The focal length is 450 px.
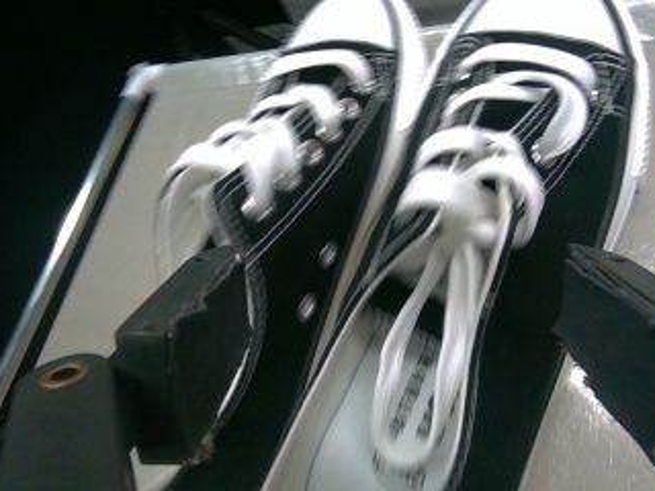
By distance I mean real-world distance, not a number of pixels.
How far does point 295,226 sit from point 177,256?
4.5cm

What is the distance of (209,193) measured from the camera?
0.478 feet

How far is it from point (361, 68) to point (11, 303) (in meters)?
0.265

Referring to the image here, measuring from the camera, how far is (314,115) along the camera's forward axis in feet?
0.581

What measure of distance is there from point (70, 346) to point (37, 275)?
66mm

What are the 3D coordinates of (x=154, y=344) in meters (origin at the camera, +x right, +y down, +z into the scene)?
(-0.025, 0.014, 0.066)

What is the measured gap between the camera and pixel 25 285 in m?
0.302

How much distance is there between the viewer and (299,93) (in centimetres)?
18.6

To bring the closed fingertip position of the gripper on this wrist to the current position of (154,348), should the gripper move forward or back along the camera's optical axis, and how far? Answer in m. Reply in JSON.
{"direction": "back", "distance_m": 0.045}

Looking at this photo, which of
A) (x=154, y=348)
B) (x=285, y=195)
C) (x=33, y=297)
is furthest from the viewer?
(x=33, y=297)

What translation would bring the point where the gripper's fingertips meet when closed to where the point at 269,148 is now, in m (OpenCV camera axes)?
(-0.038, -0.041, 0.049)

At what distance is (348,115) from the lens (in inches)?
7.10

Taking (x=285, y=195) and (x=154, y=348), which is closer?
(x=154, y=348)

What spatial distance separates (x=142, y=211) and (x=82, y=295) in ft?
0.203

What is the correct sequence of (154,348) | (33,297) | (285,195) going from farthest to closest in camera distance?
(33,297), (285,195), (154,348)

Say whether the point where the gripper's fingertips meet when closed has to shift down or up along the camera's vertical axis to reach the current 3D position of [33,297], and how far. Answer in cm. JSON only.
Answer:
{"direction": "down", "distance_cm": 2.7}

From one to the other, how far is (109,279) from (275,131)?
0.172 m

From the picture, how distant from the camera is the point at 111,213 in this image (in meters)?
0.307

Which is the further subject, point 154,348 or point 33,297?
point 33,297

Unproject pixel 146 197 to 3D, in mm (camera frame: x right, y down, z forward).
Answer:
(-117, -31, 300)

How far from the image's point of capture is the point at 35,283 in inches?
11.86

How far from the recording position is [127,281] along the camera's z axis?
274 mm

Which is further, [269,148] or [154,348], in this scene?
[269,148]

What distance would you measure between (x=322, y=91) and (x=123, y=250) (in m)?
0.174

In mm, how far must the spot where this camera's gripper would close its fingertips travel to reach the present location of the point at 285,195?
62

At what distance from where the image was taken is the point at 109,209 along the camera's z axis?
0.309m

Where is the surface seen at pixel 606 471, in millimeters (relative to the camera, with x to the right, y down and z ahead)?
(98, 79, 147)
